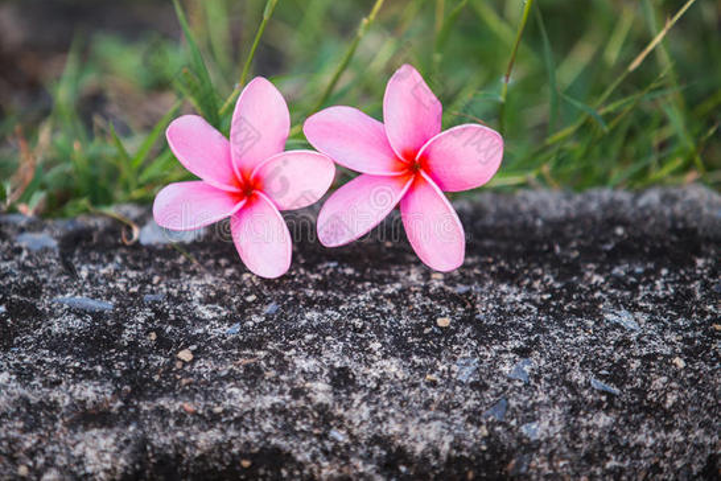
the green grass blade at (522, 25) distance to camera:
36.7cm.
the green leaf at (198, 68) depth estimate:
39.1cm.
the spot at (524, 283) to the green grass blade at (522, 25) straight line:
9.6cm.
spatial distance the pink frangipani flower at (404, 168) to the flower petal at (258, 126):
5.3cm.
measured depth of the pink frangipani flower at (404, 168):
35.3cm.
